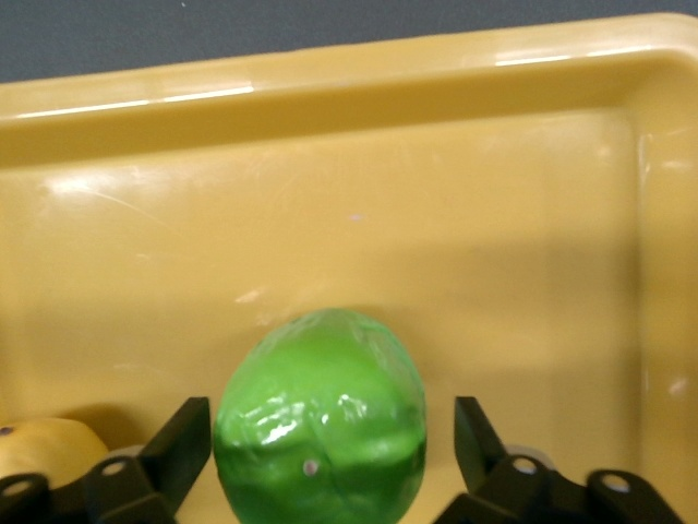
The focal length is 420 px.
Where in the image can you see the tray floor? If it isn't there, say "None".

(327, 218)

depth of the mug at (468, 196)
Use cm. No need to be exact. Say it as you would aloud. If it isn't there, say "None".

None

